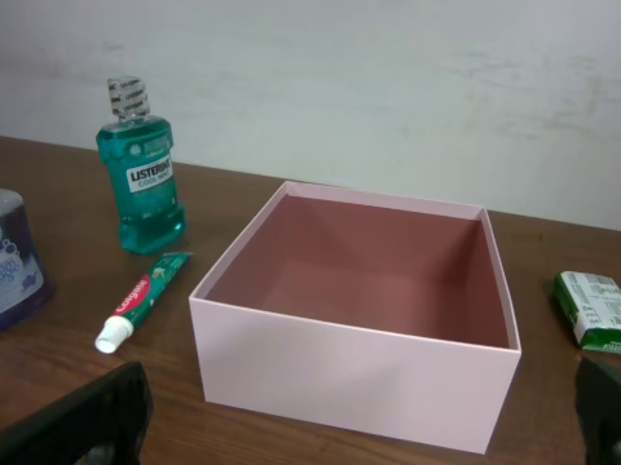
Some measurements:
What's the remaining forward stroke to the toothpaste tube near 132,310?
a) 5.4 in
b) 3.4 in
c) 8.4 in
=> c
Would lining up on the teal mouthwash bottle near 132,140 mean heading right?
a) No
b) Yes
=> a
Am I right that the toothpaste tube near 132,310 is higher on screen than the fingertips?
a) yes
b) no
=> a
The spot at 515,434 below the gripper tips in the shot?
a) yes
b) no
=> a
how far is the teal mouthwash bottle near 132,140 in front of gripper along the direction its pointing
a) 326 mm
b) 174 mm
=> a
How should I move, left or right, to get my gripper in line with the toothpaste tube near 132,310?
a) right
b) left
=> b
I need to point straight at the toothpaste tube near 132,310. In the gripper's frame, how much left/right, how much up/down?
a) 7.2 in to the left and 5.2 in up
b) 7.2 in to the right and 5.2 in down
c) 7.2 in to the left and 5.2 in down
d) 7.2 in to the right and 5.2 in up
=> c
